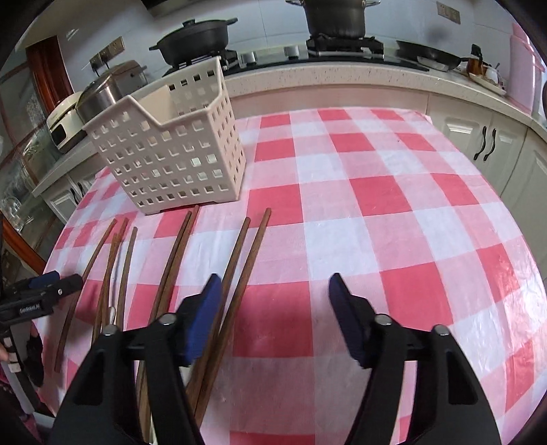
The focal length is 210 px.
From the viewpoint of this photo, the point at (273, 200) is 22.2cm away.
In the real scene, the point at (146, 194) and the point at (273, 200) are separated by 15.5cm, point to point.
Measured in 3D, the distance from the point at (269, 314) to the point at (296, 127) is 30.1cm.
